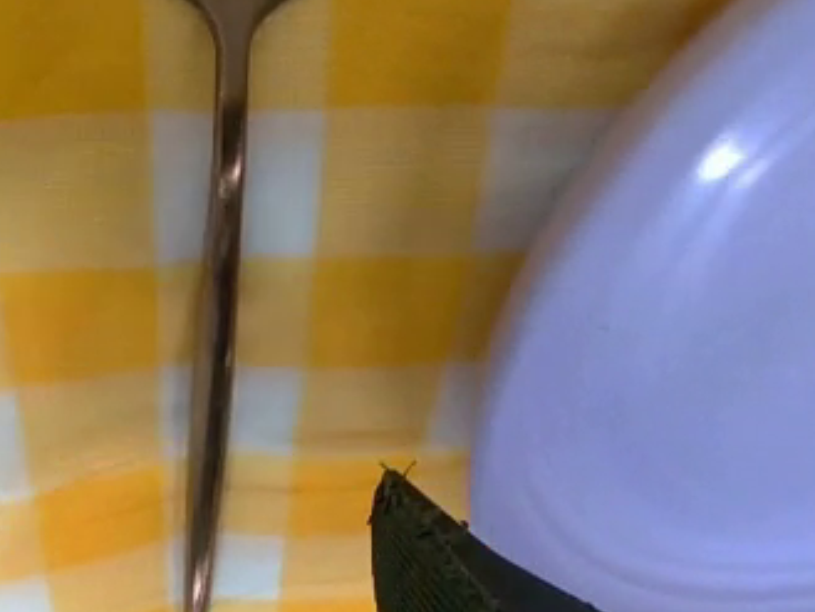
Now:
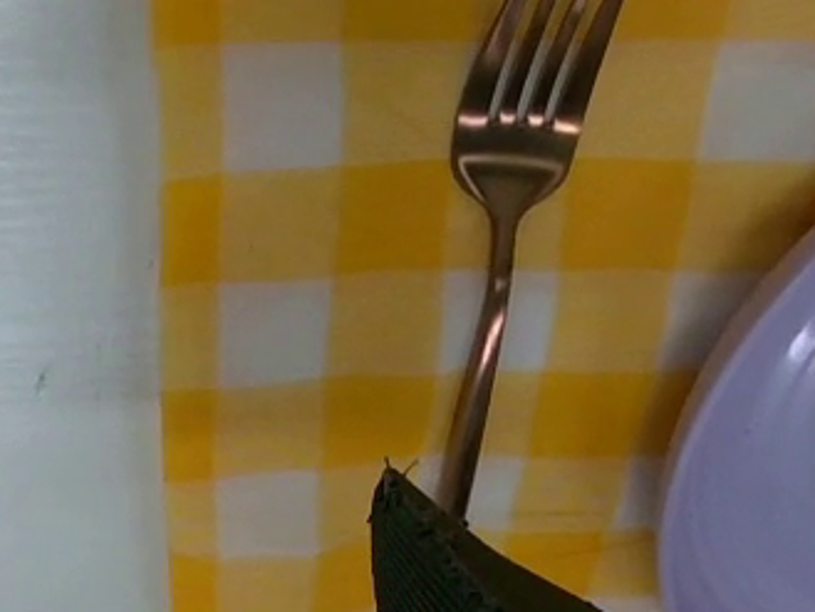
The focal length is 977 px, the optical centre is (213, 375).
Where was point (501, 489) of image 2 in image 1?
[272, 408]
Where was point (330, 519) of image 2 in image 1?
[40, 456]
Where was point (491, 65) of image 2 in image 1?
out of view
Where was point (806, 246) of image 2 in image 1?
[676, 68]
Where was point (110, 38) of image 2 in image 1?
out of view
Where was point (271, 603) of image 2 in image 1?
out of view
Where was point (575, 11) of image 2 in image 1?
out of view
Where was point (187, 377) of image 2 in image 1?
out of view
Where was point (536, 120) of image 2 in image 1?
out of view
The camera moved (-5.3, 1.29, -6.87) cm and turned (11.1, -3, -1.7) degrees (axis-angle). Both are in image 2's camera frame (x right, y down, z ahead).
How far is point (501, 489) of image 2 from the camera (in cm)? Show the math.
In image 1: (272, 408)
Lens distortion: small
Without the rotation = (272, 408) rotated by (-11.1, 3, 1.7) degrees = (322, 604)
Shift in x = 322 - 501 = -179 px
Pixels from centre = 322 - 213 = 109 px
Depth = (focal length × move right - pixels from centre × move ahead) / shift = (977 × (-5.3) - 109 × (-6.87)) / (-179) = (-5178.1 - (-748.83)) / (-179) = -4429.27 / (-179) = 24.7 cm
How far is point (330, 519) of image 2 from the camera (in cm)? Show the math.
In image 1: (40, 456)
Lens distortion: small
Without the rotation = (40, 456) rotated by (-11.1, 3, 1.7) degrees = (82, 646)
Shift in x = 82 - 330 = -248 px
Pixels from centre = 82 - 213 = -131 px
Depth = (focal length × move right - pixels from centre × move ahead) / shift = (977 × (-5.3) - (-131) × (-6.87)) / (-248) = (-5178.1 - 899.97) / (-248) = -6078.07 / (-248) = 24.5 cm
